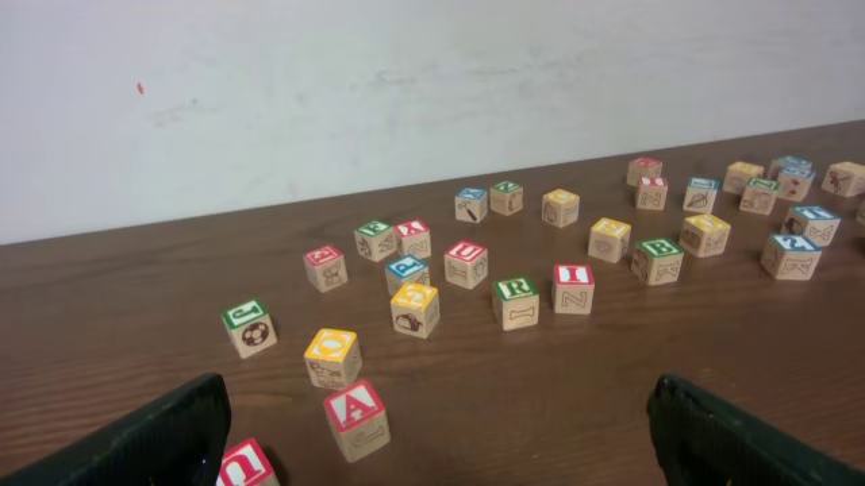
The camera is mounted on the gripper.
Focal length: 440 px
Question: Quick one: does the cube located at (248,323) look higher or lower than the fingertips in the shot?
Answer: Higher

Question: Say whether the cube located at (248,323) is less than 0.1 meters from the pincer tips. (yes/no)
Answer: No

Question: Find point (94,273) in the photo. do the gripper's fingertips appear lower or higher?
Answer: Lower

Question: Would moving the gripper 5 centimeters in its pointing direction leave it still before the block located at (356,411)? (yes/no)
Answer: Yes

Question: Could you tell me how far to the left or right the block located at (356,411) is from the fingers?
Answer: Left: 0.047 meters

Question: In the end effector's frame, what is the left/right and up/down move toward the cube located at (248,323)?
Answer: Left: 0.145 meters; down: 0.132 meters

